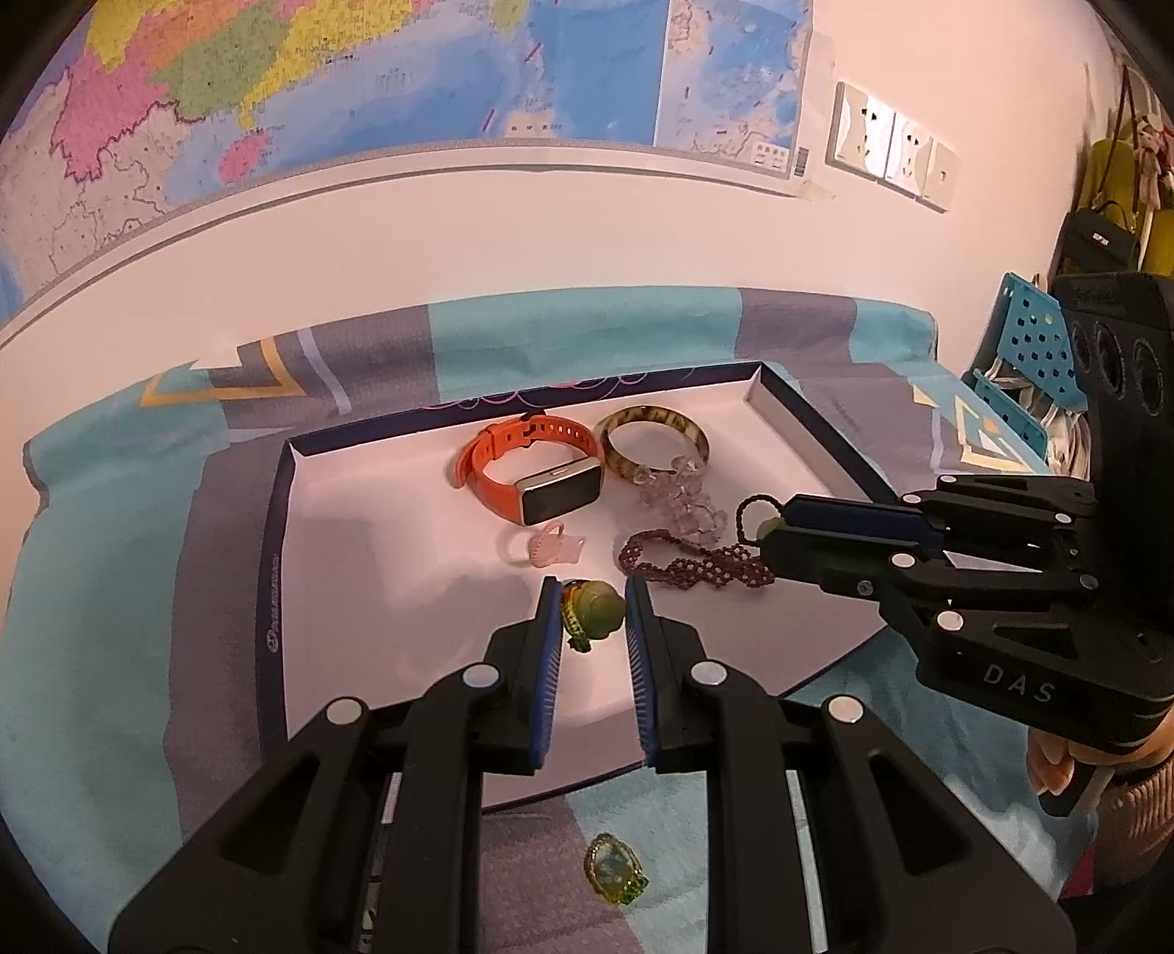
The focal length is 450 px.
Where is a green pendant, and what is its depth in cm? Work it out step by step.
Pixel: (596, 607)
Endpoints: (593, 580), (593, 641)
Size in the image = 641 - 580 = 61 px
Real size ≈ 1.7 cm
Distance = focal length * real size / size in the image = 450 * 1.7 / 61 = 12.5 cm
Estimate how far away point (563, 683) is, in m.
0.16
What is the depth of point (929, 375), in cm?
39.2
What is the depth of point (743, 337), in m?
0.37
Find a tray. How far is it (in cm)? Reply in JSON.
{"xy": [274, 558], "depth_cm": 15.3}
